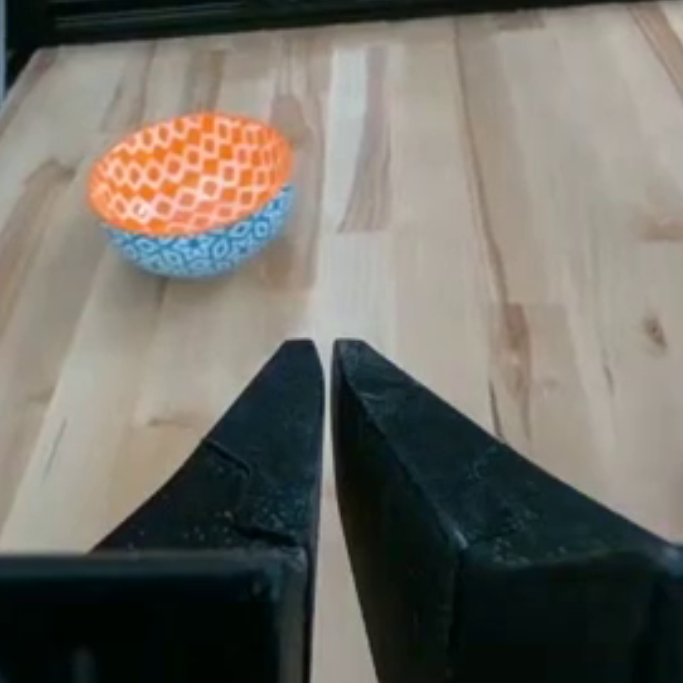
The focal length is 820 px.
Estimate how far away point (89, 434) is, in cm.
40.7
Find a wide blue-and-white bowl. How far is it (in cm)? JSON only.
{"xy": [195, 253], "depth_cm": 44.0}
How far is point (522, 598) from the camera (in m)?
0.05
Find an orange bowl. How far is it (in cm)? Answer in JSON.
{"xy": [195, 172], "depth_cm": 53.0}
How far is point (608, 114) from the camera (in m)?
0.56
